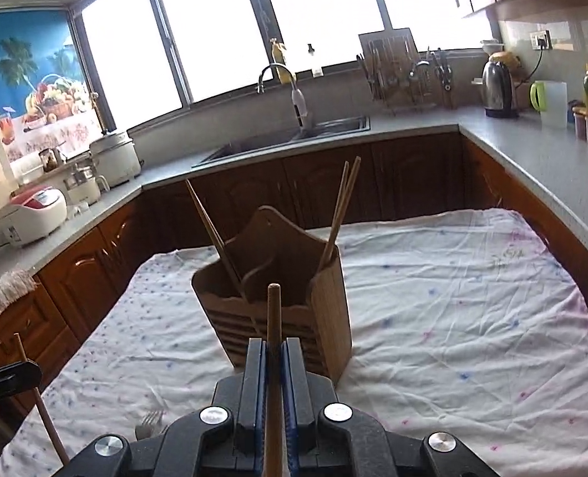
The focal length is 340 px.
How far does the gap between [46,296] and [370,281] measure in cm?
101.9

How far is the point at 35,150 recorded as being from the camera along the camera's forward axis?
4.675 feet

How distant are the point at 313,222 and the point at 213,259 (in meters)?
0.744

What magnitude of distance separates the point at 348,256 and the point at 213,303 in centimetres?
26.6

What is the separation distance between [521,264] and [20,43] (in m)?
2.388

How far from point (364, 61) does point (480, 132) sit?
0.699 m

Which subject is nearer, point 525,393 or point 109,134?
point 525,393

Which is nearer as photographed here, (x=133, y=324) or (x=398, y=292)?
(x=398, y=292)

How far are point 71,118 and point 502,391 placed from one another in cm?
228.7

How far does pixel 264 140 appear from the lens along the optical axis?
1.583 metres

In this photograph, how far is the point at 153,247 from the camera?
4.823 ft

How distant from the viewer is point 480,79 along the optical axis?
1253 mm

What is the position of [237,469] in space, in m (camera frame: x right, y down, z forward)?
(-0.011, 0.048, 0.058)

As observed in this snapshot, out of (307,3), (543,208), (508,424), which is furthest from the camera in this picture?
(307,3)

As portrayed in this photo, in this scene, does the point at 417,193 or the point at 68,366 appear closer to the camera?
the point at 68,366

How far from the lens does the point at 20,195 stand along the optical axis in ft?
3.574

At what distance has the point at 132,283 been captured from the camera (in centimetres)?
64.5

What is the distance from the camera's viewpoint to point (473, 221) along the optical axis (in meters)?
0.522

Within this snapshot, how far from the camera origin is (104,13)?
5.300ft

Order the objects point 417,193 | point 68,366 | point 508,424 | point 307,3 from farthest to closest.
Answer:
point 307,3
point 417,193
point 68,366
point 508,424

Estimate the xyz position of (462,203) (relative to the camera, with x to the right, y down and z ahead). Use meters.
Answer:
(0.633, -0.137, 1.165)

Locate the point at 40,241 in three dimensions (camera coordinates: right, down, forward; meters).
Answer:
(-0.992, -0.002, 1.073)

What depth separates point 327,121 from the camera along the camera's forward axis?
5.194 ft
